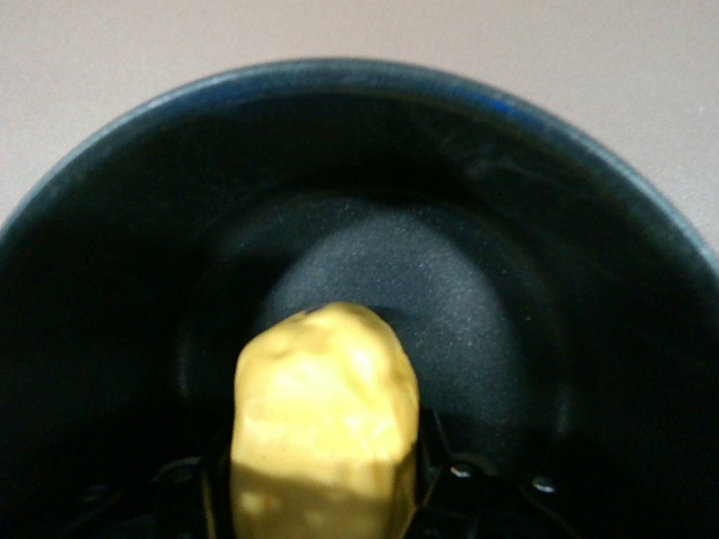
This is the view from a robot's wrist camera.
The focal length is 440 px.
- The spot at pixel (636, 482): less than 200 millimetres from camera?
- Yep.
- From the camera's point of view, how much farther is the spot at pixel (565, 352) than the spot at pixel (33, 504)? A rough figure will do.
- Approx. 39 millimetres.
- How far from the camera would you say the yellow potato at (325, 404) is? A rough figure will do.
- Approx. 119 millimetres.
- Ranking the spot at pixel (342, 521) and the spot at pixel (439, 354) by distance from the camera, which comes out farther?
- The spot at pixel (439, 354).
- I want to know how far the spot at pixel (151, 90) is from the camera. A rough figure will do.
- Approx. 183 millimetres.
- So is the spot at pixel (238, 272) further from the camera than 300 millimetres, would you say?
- Nope.
